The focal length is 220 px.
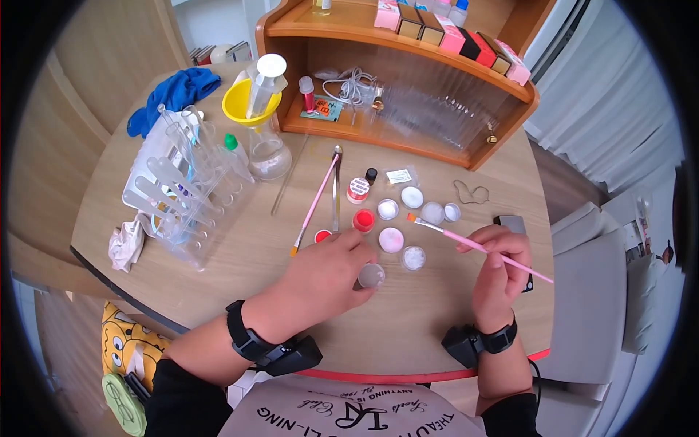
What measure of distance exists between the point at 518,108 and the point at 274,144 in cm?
35.4

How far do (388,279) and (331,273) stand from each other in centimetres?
10.6

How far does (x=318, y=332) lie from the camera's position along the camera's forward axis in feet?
0.85

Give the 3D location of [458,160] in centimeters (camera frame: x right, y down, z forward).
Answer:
(18.9, -9.9, 34.7)

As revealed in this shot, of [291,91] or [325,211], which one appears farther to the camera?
[291,91]

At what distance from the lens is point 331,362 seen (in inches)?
9.65

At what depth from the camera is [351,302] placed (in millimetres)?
232

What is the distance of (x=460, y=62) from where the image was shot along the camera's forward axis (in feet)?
0.59

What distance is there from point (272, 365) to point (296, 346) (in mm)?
44

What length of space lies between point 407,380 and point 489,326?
0.13 m

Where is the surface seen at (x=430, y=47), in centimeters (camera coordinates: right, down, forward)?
(9.3, -19.5, 18.9)

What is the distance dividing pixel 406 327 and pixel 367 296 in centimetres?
7.5

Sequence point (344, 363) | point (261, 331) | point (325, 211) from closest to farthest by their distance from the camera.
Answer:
point (261, 331)
point (344, 363)
point (325, 211)

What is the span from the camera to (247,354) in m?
0.17

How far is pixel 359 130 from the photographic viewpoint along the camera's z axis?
35.4 centimetres

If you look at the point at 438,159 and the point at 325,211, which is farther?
the point at 438,159

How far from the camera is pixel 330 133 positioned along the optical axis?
0.35 meters

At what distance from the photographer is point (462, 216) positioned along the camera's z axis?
0.32 meters

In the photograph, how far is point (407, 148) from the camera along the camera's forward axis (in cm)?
35.2

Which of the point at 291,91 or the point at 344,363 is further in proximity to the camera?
the point at 291,91

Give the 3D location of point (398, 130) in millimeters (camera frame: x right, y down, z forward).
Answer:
(86, -153, 366)

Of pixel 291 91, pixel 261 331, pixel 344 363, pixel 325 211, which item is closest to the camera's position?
pixel 261 331

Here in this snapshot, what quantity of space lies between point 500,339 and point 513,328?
2.6 cm
